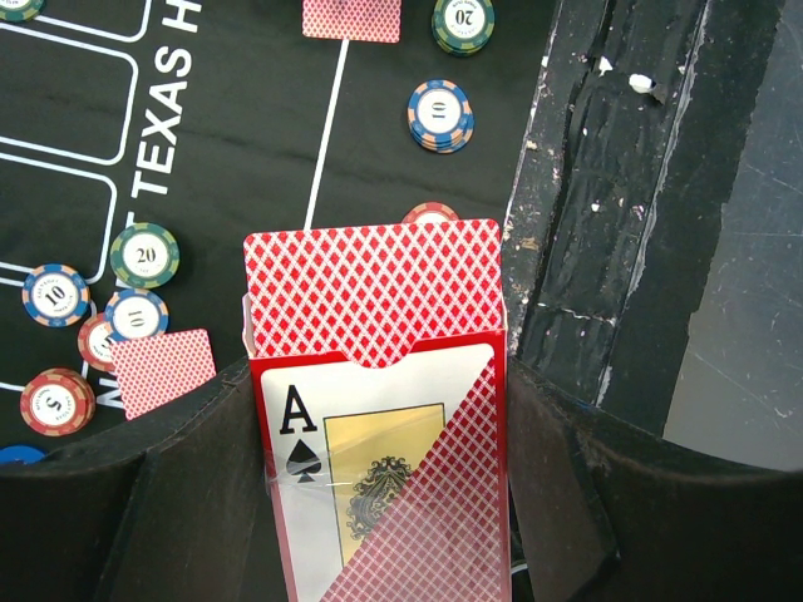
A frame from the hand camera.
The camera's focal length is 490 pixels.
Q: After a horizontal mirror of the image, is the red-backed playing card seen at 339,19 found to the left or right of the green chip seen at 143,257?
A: Left.
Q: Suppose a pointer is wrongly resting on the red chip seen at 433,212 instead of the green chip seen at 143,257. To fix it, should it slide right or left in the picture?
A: Left.
